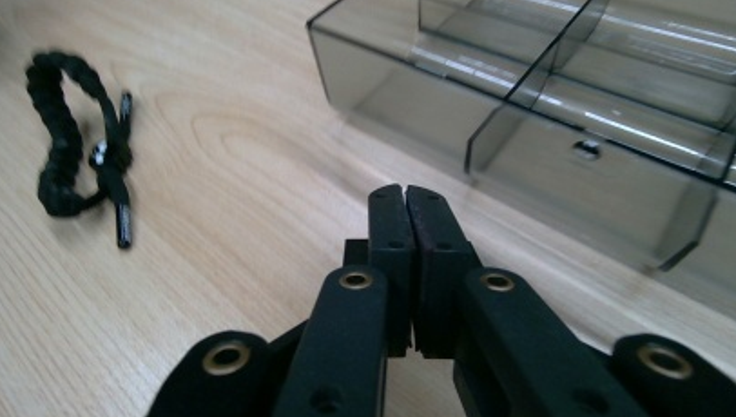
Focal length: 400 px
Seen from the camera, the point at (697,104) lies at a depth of 14.5 centimetres.
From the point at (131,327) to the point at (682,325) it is 15.8 centimetres.
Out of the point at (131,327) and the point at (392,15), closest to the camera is the point at (131,327).
